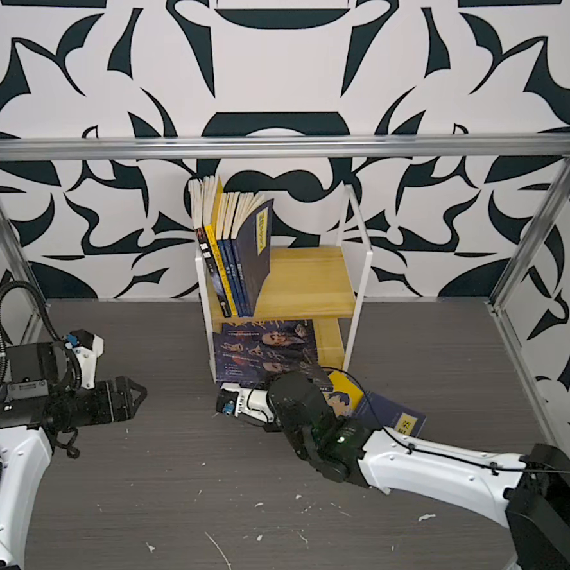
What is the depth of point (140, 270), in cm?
121.5
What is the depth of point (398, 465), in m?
0.56
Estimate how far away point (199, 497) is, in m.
0.92
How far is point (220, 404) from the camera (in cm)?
74.3
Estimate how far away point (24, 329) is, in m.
1.25
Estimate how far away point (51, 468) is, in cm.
57.5
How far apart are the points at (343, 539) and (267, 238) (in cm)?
56.7
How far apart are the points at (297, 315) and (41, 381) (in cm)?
47.9
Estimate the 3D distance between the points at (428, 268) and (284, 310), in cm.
49.2
